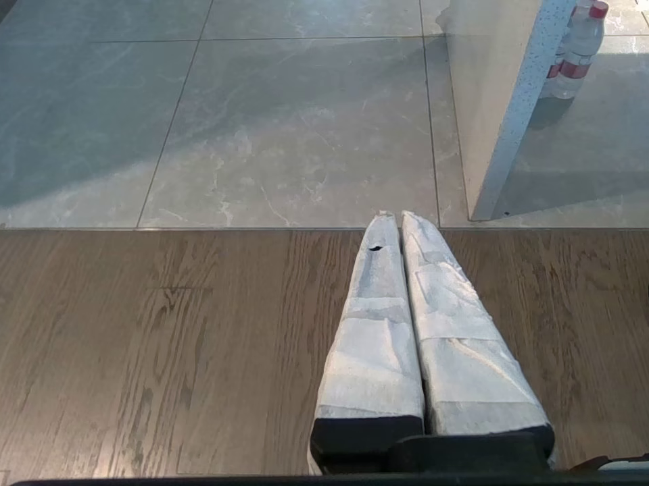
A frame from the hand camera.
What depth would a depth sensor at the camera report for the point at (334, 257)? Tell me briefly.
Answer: Depth: 33.2 inches.
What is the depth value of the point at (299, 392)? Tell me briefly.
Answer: Maybe 28.2 inches.
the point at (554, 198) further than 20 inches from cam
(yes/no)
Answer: Yes
